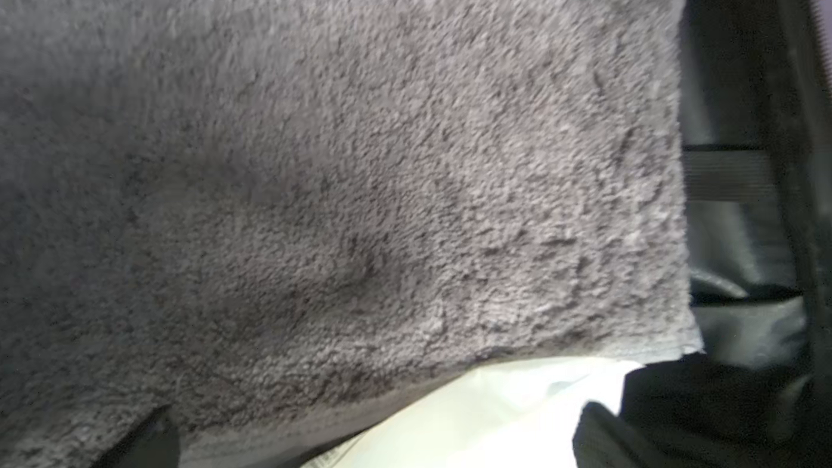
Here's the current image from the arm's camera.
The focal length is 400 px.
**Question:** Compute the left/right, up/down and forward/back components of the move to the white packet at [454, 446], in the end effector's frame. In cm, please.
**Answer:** 2.6 cm right, then 3.7 cm down, then 2.0 cm forward.

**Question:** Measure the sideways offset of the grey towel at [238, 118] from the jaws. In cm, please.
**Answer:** 4.0 cm left.

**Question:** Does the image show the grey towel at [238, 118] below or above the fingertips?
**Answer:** Above.

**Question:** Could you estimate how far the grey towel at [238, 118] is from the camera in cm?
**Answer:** 12.0 cm.

